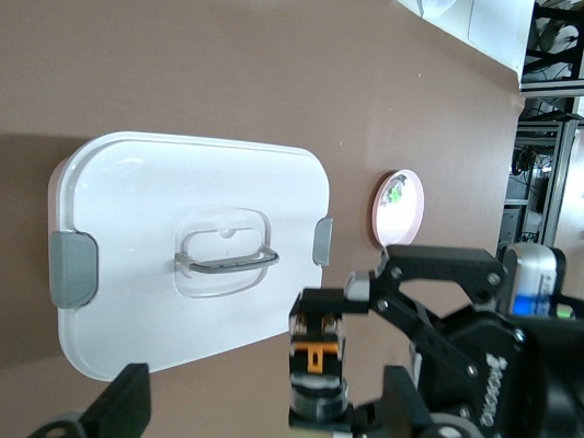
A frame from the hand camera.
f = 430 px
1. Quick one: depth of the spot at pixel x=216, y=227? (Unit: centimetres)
45.4
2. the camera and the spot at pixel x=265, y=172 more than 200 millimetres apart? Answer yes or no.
Yes.
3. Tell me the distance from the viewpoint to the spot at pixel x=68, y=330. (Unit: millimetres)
363
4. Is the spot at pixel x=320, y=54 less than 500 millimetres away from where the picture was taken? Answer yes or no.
No.
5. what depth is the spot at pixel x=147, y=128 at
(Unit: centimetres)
54.1
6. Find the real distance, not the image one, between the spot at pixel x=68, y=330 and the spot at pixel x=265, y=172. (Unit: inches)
10.0
